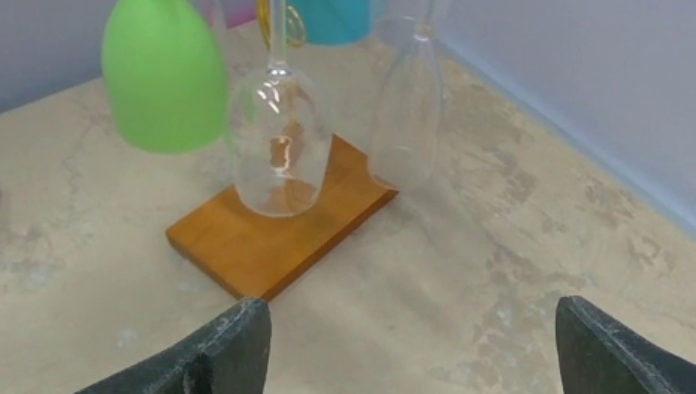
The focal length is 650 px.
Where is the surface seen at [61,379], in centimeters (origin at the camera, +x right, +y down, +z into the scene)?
(-23.6, 15.2, 55.5)

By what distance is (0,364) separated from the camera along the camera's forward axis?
56.3 centimetres

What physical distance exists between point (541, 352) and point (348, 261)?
0.205 m

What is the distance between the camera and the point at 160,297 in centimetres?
61.1

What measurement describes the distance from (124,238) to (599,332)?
1.979 ft

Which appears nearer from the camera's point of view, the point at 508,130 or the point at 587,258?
the point at 587,258

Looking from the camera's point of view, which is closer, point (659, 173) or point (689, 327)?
point (689, 327)

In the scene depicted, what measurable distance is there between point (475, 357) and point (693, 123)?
0.343 meters

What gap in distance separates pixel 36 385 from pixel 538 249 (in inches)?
18.76

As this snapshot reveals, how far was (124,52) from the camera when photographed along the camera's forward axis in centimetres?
44.1

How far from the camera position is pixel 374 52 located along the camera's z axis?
87.4cm

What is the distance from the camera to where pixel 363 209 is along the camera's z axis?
0.665 metres

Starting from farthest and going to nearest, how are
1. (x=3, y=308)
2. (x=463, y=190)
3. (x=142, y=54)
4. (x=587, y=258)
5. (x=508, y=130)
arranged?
(x=508, y=130), (x=463, y=190), (x=587, y=258), (x=3, y=308), (x=142, y=54)

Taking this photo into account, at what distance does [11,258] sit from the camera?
635 millimetres

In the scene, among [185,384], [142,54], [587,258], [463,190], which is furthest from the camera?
[463,190]

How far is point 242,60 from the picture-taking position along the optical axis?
2.798 feet

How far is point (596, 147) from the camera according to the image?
76.0cm

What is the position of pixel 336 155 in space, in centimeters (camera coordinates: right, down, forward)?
(-1.0, -4.4, 71.5)

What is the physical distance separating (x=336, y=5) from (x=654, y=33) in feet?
1.083

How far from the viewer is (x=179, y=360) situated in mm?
105

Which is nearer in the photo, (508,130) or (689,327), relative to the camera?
(689,327)

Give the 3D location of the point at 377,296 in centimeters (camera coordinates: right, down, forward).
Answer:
(2.9, 9.5, 61.6)
